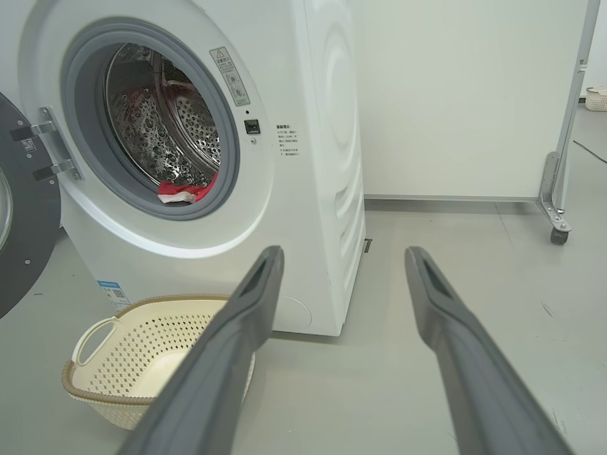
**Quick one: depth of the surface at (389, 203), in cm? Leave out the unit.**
122.8

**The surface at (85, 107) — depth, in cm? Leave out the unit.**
58.4

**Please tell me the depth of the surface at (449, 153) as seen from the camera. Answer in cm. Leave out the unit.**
96.1

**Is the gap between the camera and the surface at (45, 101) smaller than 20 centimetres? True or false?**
False.

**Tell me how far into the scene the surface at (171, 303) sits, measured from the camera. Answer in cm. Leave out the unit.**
65.3

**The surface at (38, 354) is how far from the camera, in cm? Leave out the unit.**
77.6

